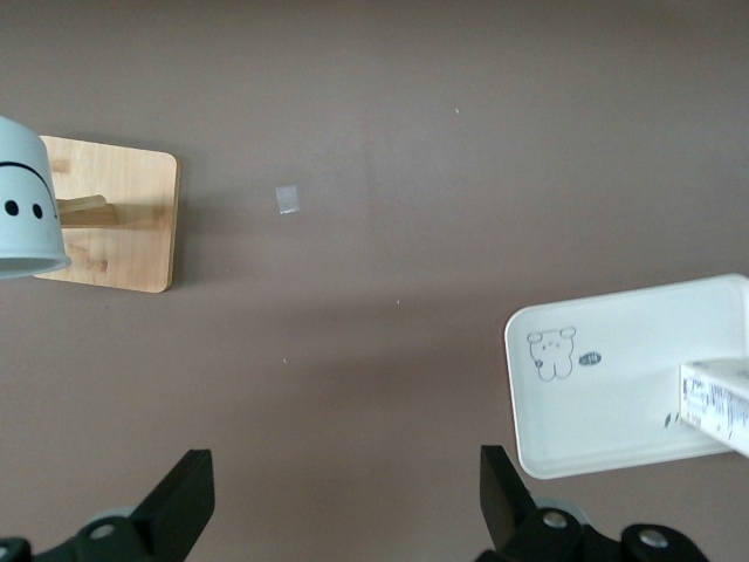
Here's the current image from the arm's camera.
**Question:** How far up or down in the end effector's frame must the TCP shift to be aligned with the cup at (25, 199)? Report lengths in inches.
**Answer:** Up: 4.1 inches.

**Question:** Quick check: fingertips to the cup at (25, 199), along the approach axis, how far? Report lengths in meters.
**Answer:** Around 0.110 meters.

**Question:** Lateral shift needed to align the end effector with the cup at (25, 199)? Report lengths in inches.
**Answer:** Left: 7.8 inches.

